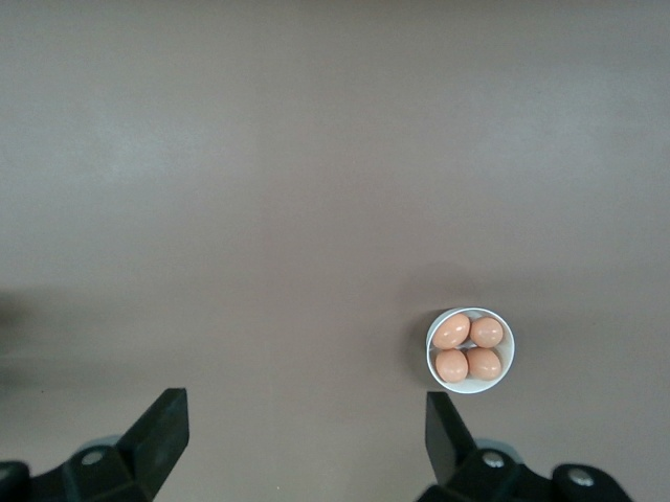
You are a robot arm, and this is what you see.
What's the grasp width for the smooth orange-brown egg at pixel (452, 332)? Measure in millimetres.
approximately 35mm
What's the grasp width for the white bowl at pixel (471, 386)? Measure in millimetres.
approximately 116mm
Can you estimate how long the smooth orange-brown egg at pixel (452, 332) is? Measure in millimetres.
approximately 58mm
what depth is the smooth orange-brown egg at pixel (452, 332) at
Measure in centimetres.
approximately 53.6cm
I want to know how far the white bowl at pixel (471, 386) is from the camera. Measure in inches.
approximately 21.4in
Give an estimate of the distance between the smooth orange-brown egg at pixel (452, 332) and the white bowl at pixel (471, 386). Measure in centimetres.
approximately 8.0cm
